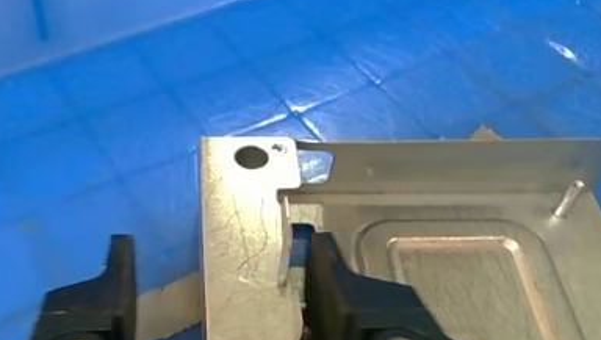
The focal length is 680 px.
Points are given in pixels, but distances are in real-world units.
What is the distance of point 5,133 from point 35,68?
0.143 feet

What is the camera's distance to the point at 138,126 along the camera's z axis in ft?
0.921

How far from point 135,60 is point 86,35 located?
1.00 inches

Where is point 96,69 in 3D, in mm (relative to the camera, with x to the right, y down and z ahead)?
(-93, -46, 304)

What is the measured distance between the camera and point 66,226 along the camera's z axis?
0.787 ft

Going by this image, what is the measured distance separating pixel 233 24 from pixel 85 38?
0.072 m

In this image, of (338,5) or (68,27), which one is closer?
(68,27)

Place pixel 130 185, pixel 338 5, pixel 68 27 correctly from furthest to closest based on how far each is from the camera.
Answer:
pixel 338 5
pixel 68 27
pixel 130 185

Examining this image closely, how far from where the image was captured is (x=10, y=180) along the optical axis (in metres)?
0.253

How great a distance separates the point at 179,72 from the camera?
1.006 ft

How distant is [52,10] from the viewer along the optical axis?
29.0cm

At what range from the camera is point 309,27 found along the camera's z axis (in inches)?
13.33

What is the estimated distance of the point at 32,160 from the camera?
0.858 feet

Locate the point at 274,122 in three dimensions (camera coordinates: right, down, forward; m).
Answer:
(-0.012, -0.019, 0.290)

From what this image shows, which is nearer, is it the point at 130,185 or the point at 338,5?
the point at 130,185

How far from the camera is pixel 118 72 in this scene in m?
0.303

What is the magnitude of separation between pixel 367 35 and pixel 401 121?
0.060 meters
